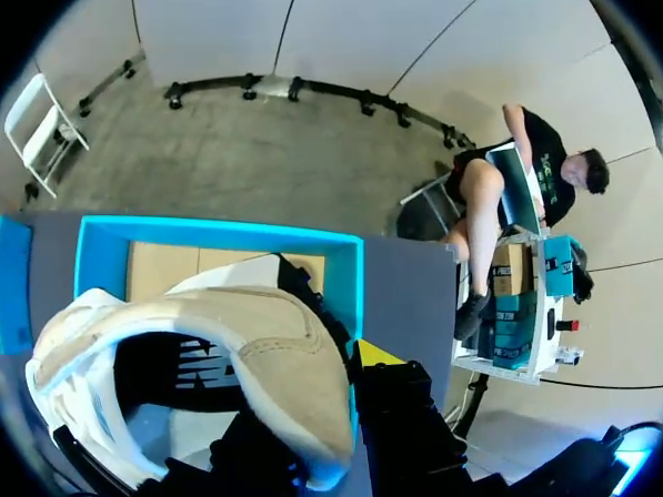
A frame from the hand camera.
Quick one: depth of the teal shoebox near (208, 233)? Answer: 0.248 meters
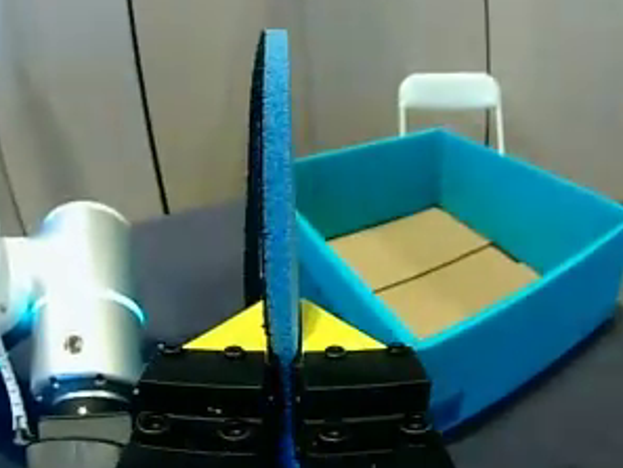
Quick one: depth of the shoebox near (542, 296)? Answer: 0.324 meters
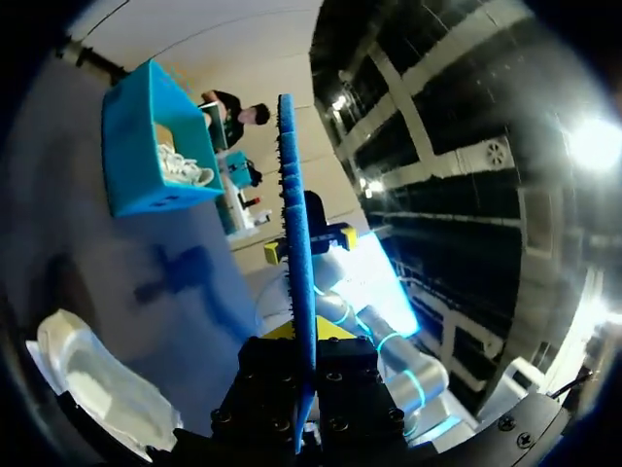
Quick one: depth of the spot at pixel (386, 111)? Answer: 3.793 meters
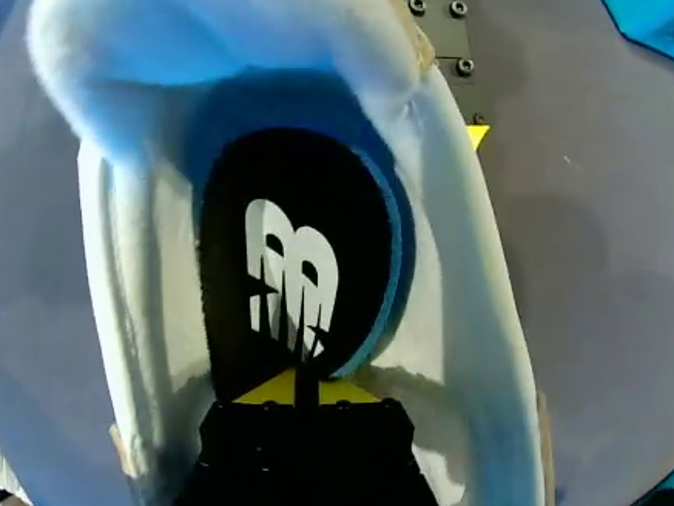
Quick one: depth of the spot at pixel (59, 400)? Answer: 0.149 meters
